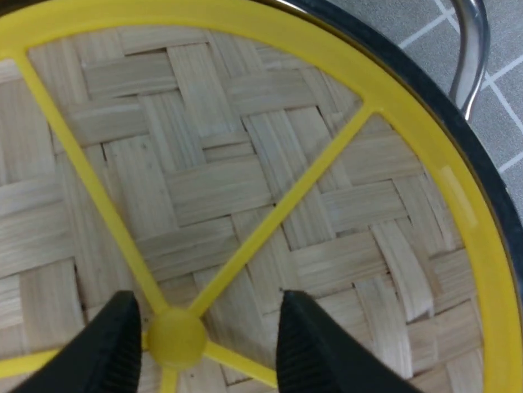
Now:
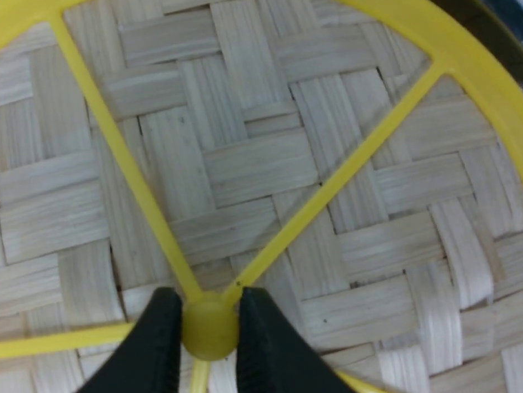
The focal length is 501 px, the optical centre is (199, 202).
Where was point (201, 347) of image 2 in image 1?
moved
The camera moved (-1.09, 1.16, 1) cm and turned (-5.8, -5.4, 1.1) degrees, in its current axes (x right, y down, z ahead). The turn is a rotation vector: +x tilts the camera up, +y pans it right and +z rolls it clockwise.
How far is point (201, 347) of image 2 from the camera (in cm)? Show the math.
Same point in image 1: it moved, so can't triangulate
Estimated depth ≈ 11.4 cm
